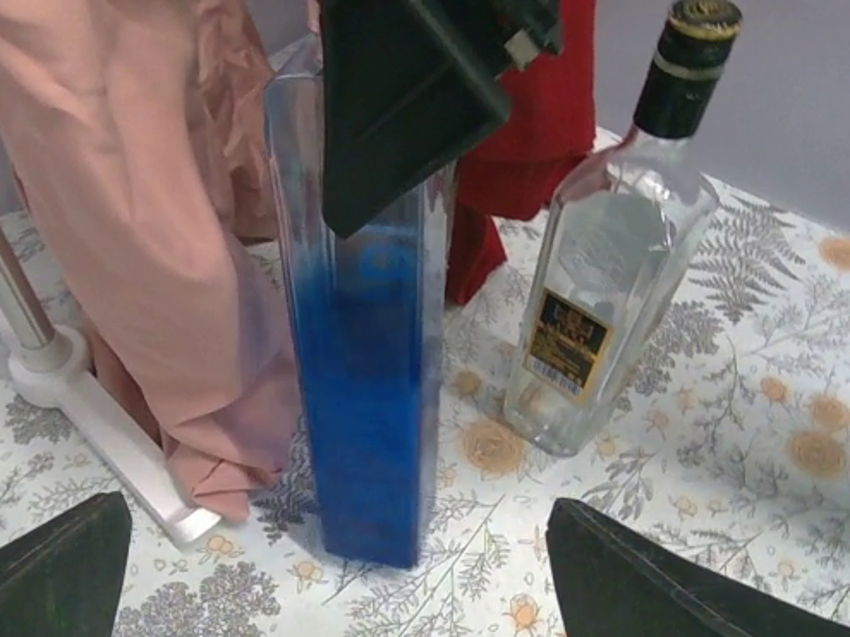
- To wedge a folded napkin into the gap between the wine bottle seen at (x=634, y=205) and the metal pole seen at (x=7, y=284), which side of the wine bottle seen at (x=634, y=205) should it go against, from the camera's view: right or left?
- left
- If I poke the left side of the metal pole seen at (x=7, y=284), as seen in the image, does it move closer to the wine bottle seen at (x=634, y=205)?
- yes
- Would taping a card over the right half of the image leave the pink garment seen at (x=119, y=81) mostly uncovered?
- yes
